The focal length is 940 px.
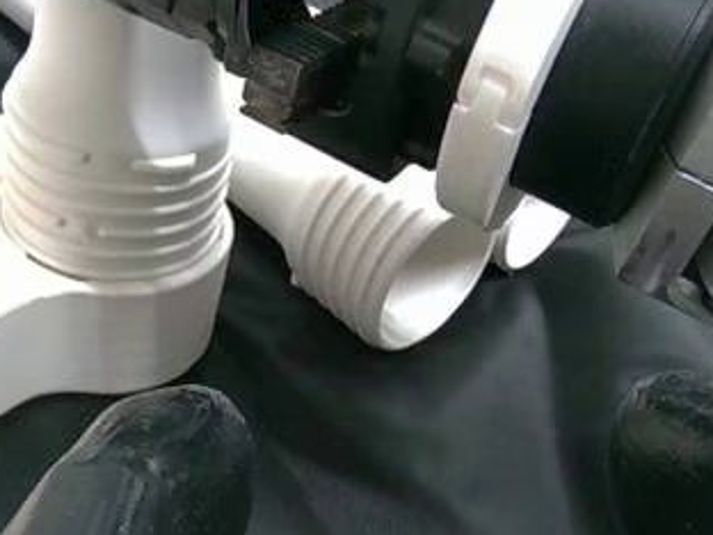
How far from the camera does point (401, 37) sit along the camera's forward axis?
0.132m

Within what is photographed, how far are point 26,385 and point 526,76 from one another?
0.147 m

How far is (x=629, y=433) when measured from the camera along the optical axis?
93mm

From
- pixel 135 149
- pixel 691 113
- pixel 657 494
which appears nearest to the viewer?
pixel 657 494

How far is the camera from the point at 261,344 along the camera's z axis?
10.39 inches

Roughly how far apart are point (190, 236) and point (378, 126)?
8.8 centimetres

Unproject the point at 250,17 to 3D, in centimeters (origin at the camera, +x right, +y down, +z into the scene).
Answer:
(-1.4, -3.4, 13.0)

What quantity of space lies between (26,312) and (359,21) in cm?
10.9

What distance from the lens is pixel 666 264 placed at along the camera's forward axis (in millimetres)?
126

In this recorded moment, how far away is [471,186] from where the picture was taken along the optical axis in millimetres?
130

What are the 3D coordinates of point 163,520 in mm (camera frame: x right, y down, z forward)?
(-15, 20, 72)

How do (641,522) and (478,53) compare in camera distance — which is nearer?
(641,522)

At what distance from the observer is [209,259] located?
0.751 feet

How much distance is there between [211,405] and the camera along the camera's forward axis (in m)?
0.095

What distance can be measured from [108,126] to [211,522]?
123 mm

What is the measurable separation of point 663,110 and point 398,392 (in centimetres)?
15.4

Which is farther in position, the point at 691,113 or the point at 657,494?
the point at 691,113

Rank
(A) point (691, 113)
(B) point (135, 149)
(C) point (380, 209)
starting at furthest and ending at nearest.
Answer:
(C) point (380, 209)
(B) point (135, 149)
(A) point (691, 113)

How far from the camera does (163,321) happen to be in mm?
224

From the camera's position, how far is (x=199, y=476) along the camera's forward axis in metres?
0.082

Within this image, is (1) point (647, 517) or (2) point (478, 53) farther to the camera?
(2) point (478, 53)

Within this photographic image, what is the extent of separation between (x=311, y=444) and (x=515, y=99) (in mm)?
141

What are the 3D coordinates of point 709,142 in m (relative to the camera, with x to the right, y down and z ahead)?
(0.043, -0.015, 0.116)
